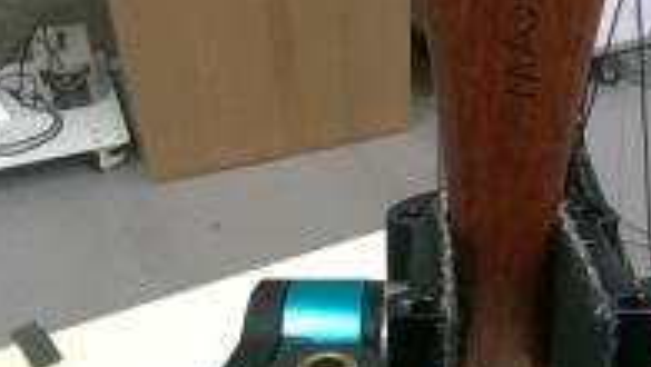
The point at x=145, y=311 or the point at x=372, y=191, farther from camera?
The point at x=372, y=191
Please tell me the depth of the point at x=595, y=145 as seen from the camera. Report lengths in m.
Around 2.02 meters
The point at x=275, y=41 — depth in m?
Around 1.90 meters
